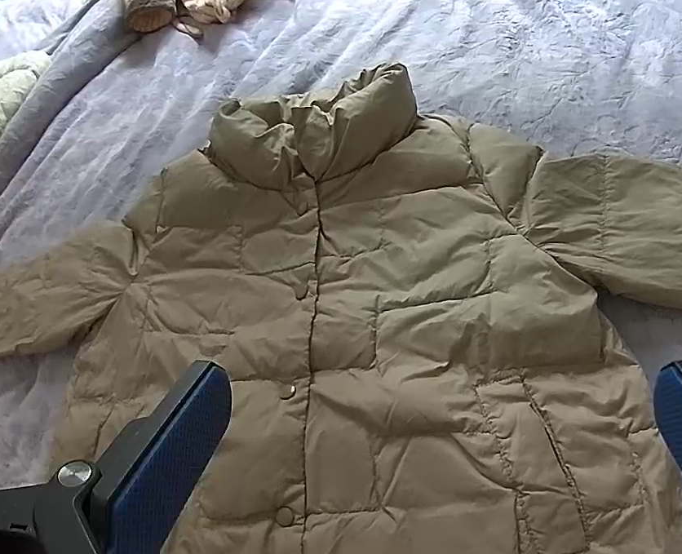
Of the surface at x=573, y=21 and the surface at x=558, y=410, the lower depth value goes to the surface at x=558, y=410.
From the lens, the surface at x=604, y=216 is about 444 millimetres away.
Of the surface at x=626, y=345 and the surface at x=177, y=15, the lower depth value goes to the surface at x=626, y=345.
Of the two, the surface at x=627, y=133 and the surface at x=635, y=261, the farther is the surface at x=627, y=133.
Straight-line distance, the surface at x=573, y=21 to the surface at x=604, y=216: 396 millimetres.
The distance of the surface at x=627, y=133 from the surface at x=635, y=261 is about 202 millimetres.
